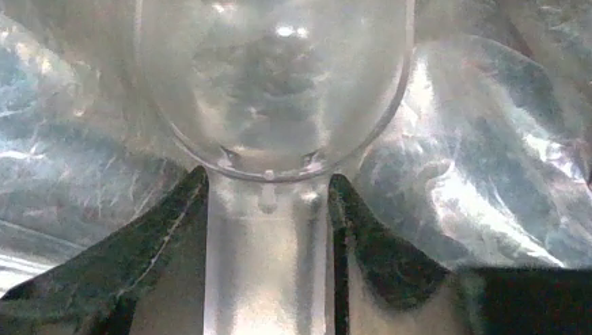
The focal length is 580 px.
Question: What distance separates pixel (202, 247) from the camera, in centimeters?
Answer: 13.3 cm

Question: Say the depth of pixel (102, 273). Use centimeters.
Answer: 8.3 cm

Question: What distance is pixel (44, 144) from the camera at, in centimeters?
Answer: 20.6 cm

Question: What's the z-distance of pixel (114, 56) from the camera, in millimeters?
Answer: 200 mm

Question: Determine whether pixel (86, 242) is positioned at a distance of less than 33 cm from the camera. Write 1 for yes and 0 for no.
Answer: 1

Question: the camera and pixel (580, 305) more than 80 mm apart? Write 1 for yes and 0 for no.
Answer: 0

